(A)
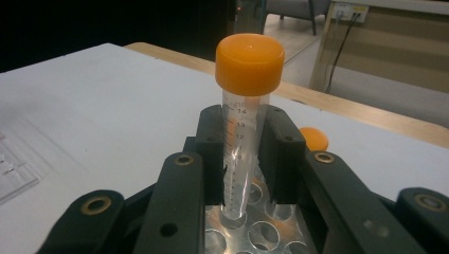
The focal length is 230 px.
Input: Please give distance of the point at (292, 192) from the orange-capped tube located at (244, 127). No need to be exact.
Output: approx. 3 cm
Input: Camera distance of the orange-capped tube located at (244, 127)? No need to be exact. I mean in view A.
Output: approx. 8 cm
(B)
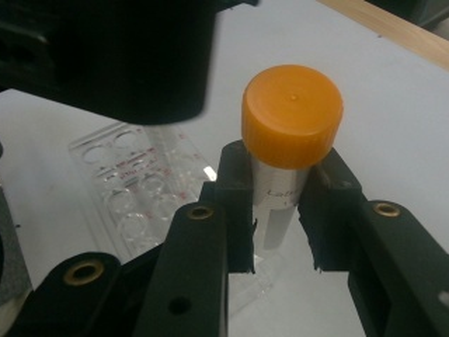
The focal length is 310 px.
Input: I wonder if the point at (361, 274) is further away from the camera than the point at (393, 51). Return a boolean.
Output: false
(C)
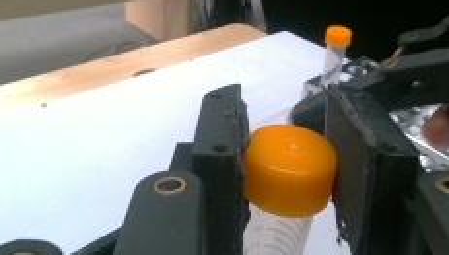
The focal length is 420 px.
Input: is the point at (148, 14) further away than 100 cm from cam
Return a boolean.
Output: true
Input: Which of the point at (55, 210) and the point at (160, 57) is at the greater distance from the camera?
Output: the point at (160, 57)
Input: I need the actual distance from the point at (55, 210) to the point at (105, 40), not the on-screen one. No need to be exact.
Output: approx. 208 cm
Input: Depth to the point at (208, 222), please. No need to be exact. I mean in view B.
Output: approx. 7 cm
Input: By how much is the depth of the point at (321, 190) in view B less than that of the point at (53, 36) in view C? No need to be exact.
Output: 219 cm
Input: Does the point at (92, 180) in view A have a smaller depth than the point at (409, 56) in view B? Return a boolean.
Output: true
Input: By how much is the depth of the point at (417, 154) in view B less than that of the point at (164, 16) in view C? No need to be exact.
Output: 170 cm
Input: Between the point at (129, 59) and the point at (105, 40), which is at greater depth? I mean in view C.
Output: the point at (105, 40)
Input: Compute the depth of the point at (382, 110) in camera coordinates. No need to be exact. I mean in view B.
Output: approx. 33 cm
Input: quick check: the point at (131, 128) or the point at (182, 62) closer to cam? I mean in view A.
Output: the point at (131, 128)
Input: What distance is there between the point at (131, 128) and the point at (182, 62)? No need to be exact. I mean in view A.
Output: approx. 30 cm
